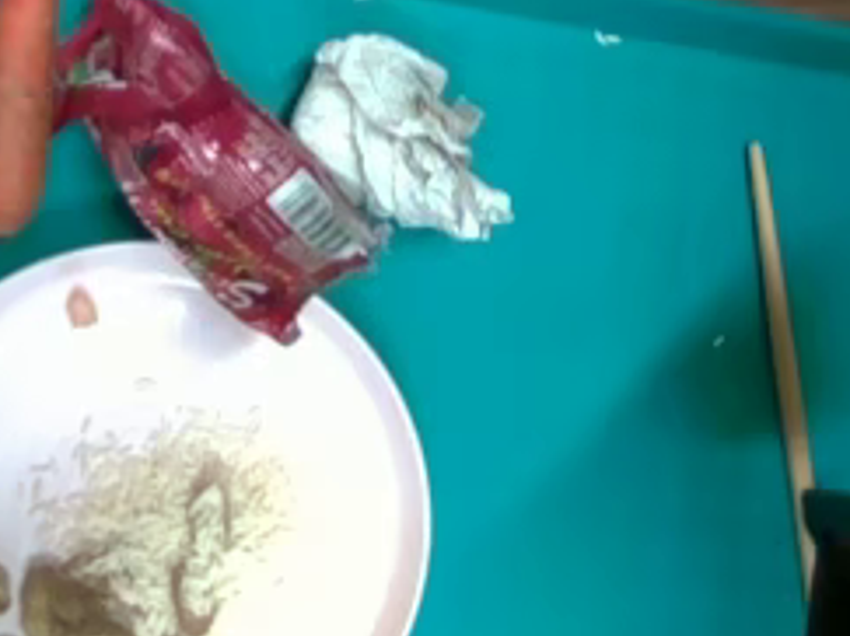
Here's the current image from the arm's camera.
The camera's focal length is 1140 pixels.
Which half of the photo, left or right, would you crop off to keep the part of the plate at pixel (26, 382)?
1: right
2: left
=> 1
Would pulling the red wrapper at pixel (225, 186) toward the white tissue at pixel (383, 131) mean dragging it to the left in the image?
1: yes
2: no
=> 2
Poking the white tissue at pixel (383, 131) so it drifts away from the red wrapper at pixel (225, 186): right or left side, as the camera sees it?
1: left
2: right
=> 1
